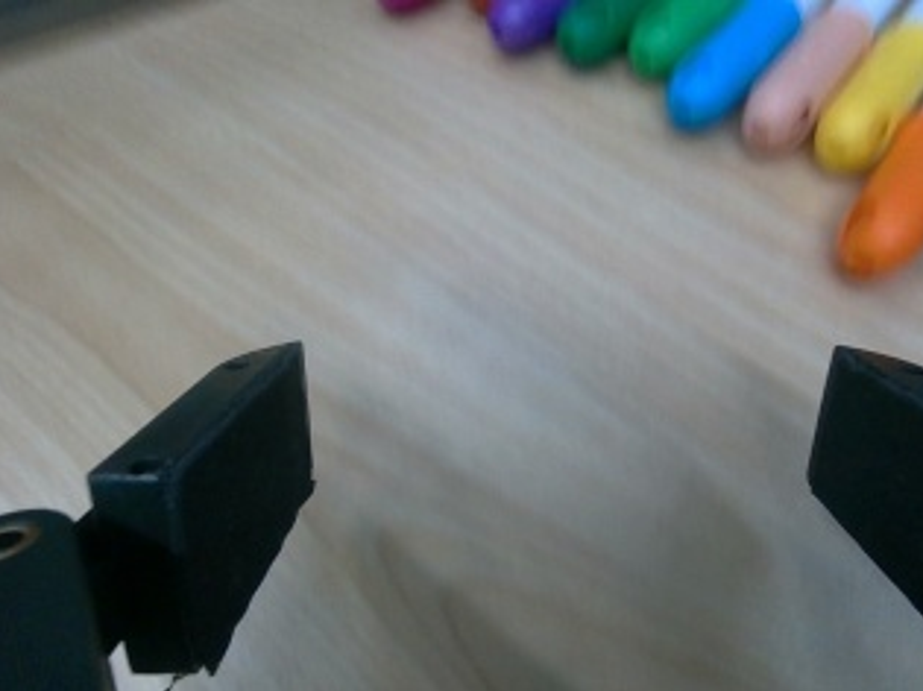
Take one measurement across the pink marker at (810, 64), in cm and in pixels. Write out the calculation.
Physical size ≈ 1.5 cm
Endpoints: (789, 50), (840, 85)
Apparent size = √((840 − 789)² + (85 − 50)²) = 62 px
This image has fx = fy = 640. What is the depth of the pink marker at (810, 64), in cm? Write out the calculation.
Depth = focal length × physical size / apparent size = 640 × 1.5 / 62 = 15.5 cm
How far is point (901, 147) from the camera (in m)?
0.14
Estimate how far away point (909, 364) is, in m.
0.08
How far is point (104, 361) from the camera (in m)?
0.13
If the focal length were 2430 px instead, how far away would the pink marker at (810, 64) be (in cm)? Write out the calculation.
Depth = focal length × physical size / apparent size = 2430 × 1.5 / 62 = 58.8 cm
